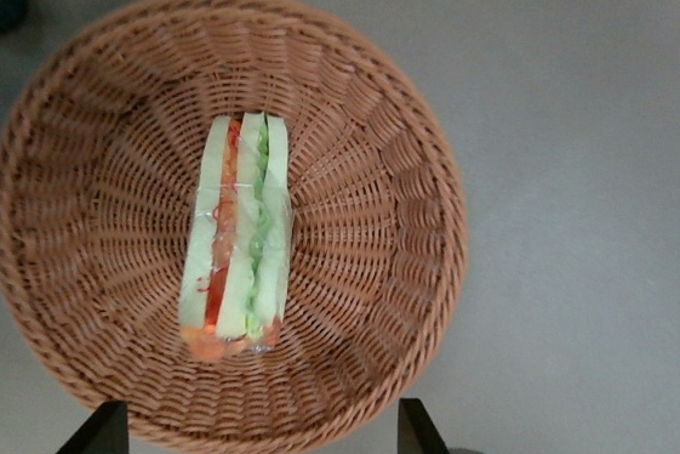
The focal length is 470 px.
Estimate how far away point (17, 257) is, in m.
0.281
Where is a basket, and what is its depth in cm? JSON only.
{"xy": [96, 174], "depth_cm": 31.2}
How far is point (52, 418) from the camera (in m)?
0.358
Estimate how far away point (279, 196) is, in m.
0.280
